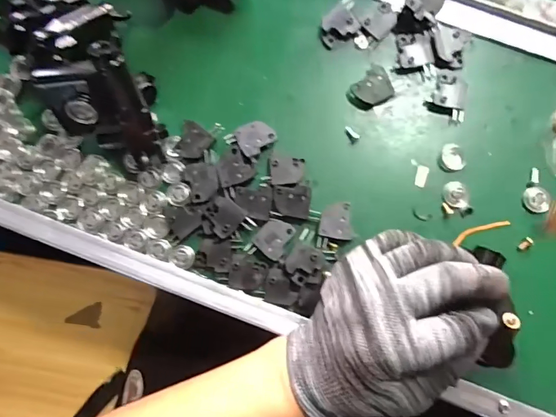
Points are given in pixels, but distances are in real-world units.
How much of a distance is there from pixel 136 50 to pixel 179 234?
0.483 ft

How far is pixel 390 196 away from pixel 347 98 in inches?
3.23

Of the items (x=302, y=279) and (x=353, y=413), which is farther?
(x=302, y=279)

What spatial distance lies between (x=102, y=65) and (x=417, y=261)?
223 mm

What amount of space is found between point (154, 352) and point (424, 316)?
36.4 cm

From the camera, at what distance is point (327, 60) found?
1.072 ft

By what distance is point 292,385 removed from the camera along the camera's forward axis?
0.833 ft

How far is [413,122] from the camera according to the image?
0.320 metres

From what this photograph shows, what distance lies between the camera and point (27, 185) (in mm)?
324

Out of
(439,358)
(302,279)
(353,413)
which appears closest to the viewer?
(439,358)

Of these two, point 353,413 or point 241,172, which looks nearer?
point 353,413

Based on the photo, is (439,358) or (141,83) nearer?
(439,358)

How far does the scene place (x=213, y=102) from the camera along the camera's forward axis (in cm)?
32.9

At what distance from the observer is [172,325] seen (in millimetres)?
496

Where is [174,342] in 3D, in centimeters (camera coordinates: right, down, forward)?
(-11.9, 15.5, 49.0)

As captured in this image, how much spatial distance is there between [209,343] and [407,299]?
13.27 inches

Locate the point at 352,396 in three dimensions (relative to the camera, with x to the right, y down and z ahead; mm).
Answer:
(41, 101, 227)

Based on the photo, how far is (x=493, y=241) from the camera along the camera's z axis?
316mm

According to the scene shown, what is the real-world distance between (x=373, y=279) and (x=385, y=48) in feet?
0.620

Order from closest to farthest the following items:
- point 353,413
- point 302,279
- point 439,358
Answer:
point 439,358, point 353,413, point 302,279

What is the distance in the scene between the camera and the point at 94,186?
0.324m

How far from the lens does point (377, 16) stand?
32.1 cm

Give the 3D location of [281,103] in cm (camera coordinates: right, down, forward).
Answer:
(0.3, -8.0, 32.5)
